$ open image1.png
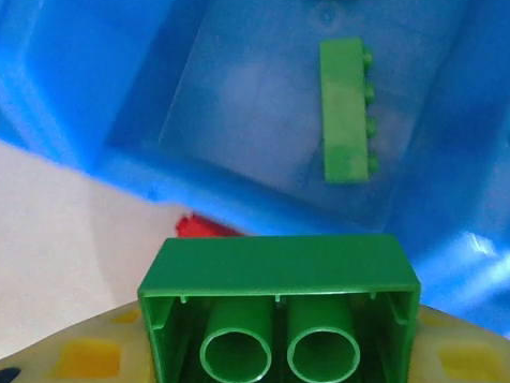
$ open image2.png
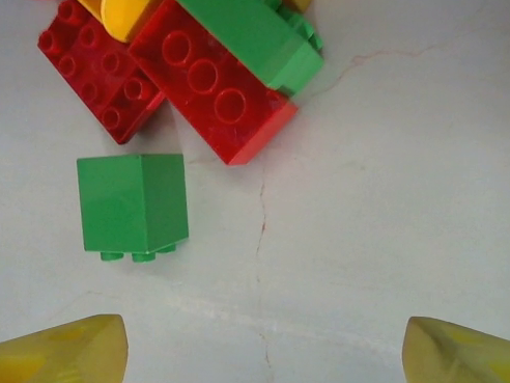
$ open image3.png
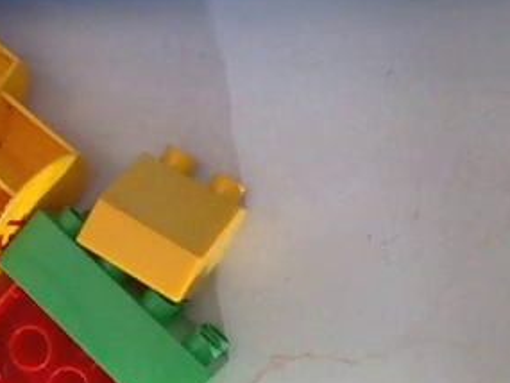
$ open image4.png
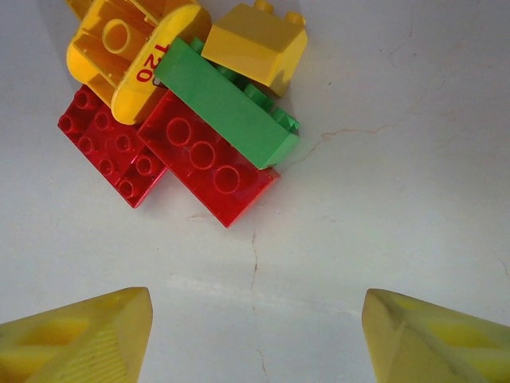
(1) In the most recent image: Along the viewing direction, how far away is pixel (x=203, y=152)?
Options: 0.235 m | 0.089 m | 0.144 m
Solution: 0.144 m
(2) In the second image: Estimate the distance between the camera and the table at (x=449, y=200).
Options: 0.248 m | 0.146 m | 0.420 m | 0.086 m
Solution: 0.146 m
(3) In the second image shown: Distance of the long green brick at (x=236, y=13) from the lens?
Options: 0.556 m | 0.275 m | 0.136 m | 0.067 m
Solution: 0.136 m
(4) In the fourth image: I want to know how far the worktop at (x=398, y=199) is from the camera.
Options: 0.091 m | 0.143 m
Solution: 0.143 m
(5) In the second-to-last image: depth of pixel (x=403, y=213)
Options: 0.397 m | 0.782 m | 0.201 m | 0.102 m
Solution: 0.201 m
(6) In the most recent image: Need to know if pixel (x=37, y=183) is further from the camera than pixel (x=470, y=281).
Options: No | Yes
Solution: Yes
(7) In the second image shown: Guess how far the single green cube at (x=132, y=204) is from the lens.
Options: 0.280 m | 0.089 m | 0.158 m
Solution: 0.158 m
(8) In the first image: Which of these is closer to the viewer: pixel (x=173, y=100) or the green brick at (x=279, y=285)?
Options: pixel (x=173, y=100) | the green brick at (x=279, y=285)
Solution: the green brick at (x=279, y=285)
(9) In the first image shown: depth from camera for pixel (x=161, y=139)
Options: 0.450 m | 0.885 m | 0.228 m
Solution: 0.228 m
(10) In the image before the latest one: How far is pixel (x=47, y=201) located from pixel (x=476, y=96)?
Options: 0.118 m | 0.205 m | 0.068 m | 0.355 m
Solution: 0.118 m
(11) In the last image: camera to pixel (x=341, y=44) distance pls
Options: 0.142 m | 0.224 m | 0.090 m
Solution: 0.142 m
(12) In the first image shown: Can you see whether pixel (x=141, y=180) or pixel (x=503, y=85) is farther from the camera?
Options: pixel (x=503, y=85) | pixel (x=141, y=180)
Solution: pixel (x=141, y=180)
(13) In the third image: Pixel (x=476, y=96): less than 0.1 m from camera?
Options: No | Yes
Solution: No
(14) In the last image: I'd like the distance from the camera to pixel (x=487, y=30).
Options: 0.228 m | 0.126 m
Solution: 0.126 m
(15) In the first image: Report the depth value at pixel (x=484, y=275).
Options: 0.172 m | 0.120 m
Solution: 0.120 m
